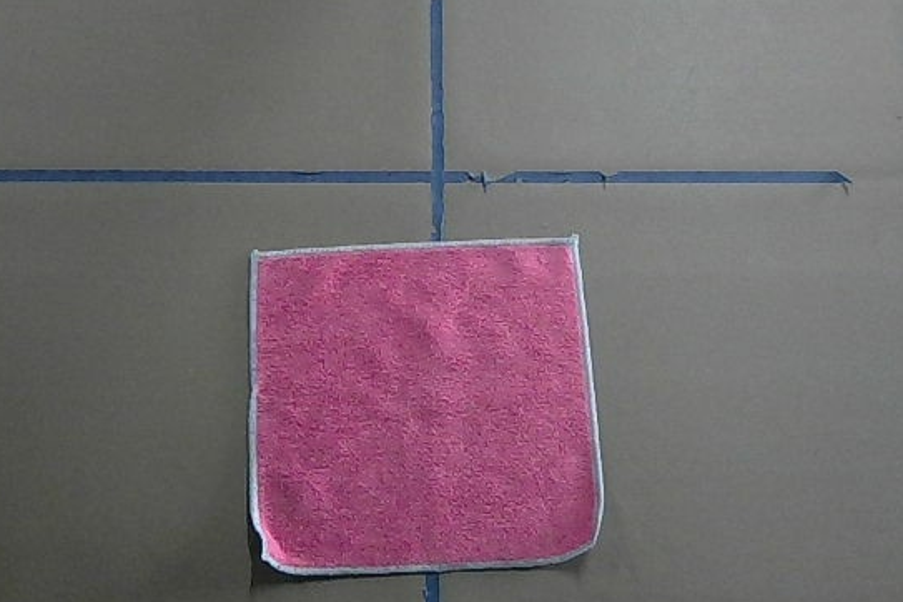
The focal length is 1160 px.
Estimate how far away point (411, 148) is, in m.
0.902
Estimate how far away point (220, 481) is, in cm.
81.4
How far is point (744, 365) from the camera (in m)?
0.848
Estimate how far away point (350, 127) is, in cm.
91.4
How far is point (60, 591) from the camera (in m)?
0.787
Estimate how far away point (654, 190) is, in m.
0.893
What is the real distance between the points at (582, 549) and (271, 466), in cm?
22.2
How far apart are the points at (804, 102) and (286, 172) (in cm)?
41.3
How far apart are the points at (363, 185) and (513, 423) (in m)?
0.220
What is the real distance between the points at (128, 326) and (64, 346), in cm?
4.9
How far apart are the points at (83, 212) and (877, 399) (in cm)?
60.5
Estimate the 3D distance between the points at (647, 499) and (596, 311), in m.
0.143
